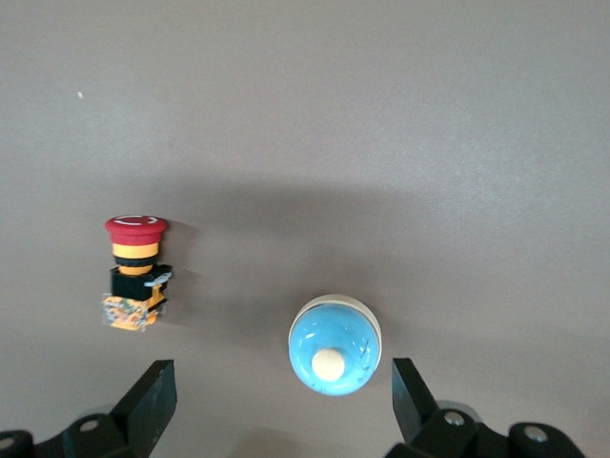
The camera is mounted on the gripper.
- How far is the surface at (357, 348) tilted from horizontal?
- About 29°
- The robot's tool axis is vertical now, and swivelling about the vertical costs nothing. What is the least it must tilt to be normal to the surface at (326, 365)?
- About 16°
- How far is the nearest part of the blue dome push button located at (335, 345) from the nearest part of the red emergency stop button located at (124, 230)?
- About 4 inches
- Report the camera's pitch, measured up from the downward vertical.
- About 13°
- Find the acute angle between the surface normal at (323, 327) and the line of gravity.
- About 38°
